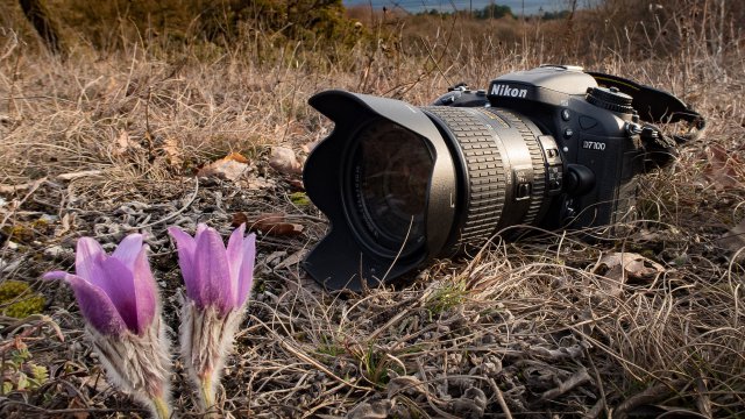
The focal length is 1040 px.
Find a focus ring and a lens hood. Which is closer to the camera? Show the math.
Focus ring: at (477, 171), depth ≈ 55.8 cm
Lens hood: at (335, 180), depth ≈ 61.9 cm
Comparison: 55.8 < 61.9
Answer: focus ring
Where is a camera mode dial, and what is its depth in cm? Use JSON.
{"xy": [610, 99], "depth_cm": 61.9}
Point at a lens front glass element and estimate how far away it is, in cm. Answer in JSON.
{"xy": [392, 184], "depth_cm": 59.8}
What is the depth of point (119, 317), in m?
0.397
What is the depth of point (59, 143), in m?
0.748
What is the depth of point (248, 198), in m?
0.701
